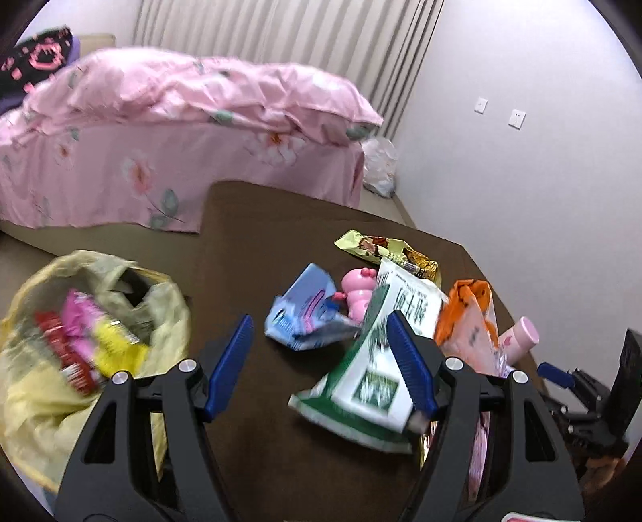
pixel x=497, y=97 camera range ... 31.5 inches
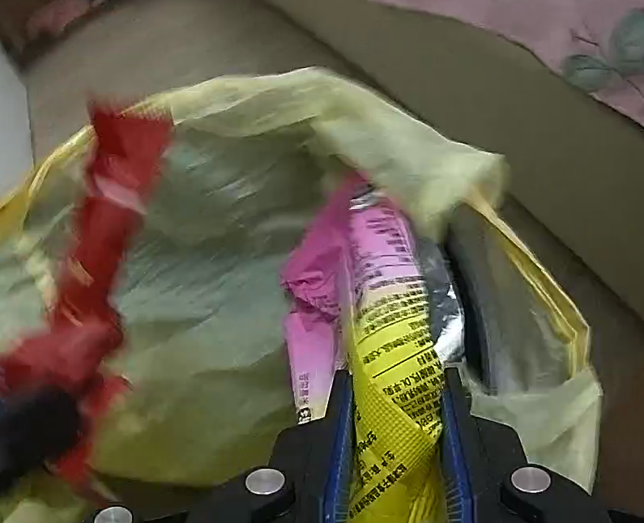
pixel x=48, y=384 camera range ... 4.4 inches
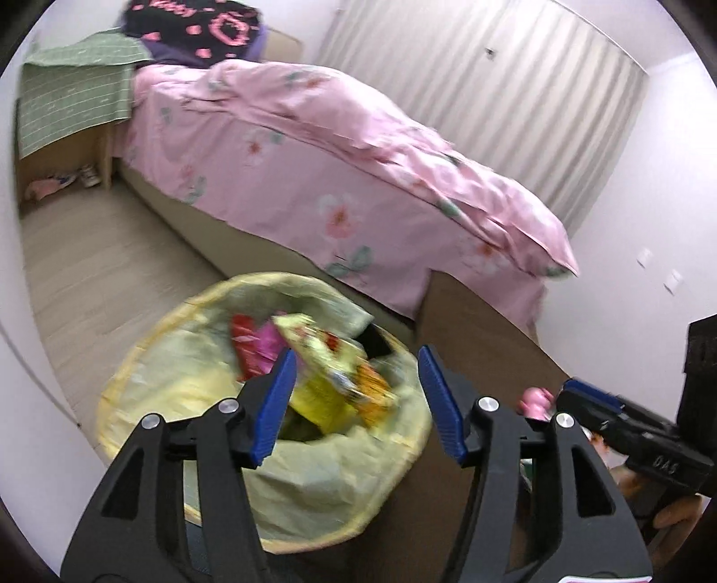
pixel x=441, y=121 camera range ... 75.1 inches
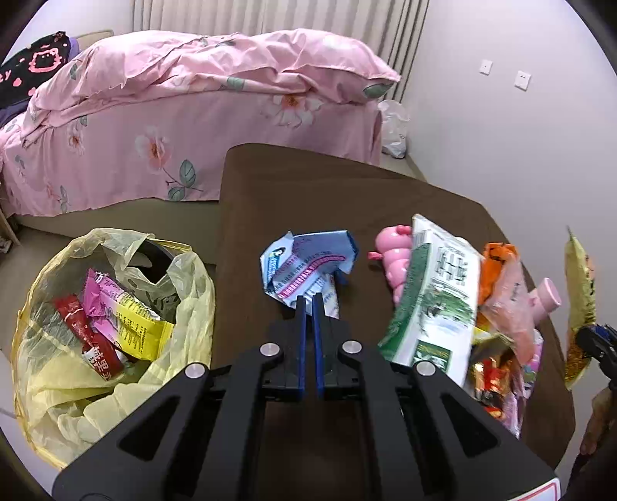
pixel x=458, y=219 camera range ... 14.0 inches
